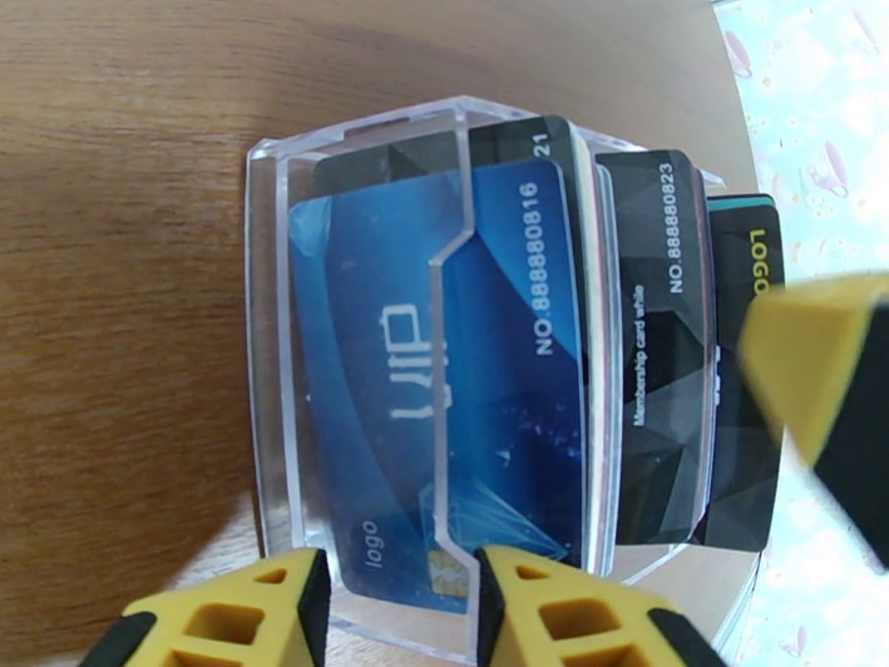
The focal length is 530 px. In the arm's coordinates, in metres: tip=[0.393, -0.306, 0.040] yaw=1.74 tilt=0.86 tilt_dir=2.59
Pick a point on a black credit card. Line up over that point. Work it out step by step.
Black credit card: at (746, 240)
Spot straight below the gripper: (420, 558)
Offset right in the image ≈ 0.064 m
Offset up in the image ≈ 0.063 m
Image right, in the arm's axes = (cos(yaw), sin(yaw)) = (cos(1.74), sin(1.74)) = (-0.168, 0.986)
Image up, in the arm's axes = (-sin(yaw), cos(yaw)) = (-0.986, -0.168)
Move = offset right × image right + offset up × image up = 0.064 × (-0.168, 0.986) + 0.063 × (-0.986, -0.168) = (-0.073, 0.053) m
New position = tip + move = (0.393, -0.306) + (-0.073, 0.053) = (0.320, -0.253) m
Distance to move = √((-0.073)² + 0.053²) = 0.090 m
Lined up already (within 0.02 m)? 0.090 ≥ 0.02, so no
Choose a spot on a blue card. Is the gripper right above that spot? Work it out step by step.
Blue card: at (362, 245)
Spot straight below the gripper: (420, 558)
Offset right in the image ≈ -0.015 m
Offset up in the image ≈ 0.056 m
Image right, in the arm's axes = (cos(yaw), sin(yaw)) = (cos(1.74), sin(1.74)) = (-0.168, 0.986)
Image up, in the arm's axes = (-sin(yaw), cos(yaw)) = (-0.986, -0.168)
Move = offset right × image right + offset up × image up = -0.015 × (-0.168, 0.986) + 0.056 × (-0.986, -0.168) = (-0.053, -0.024) m
New position = tip + move = (0.393, -0.306) + (-0.053, -0.024) = (0.340, -0.330) m
Distance to move = √((-0.053)² + (-0.024)²) = 0.058 m
Lined up (within 0.02 m)? 0.058 ≥ 0.02, so no
